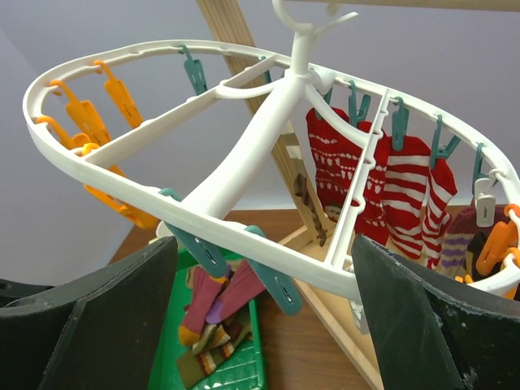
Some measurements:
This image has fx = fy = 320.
**Question:** To make space for a caption beside the teal clip at (x=193, y=68), away from the orange clip at (x=82, y=113), should the image be padded on the left or right edge?
**Answer:** right

**Question:** Which of the teal clip at (x=193, y=68) or the orange clip at (x=82, y=113) could be slid right, as the camera sees it, without getting any closer to the other?
**Answer:** the teal clip

**Question:** Moving your eyes upward from the bottom of the picture, which do you hit first: the orange clip at (x=82, y=113) or the striped sock at (x=441, y=180)?
**Answer:** the striped sock

**Question:** If a hand at the photo's centre retreats from the white clip at (x=484, y=197), does it go left or right?
**Answer:** left

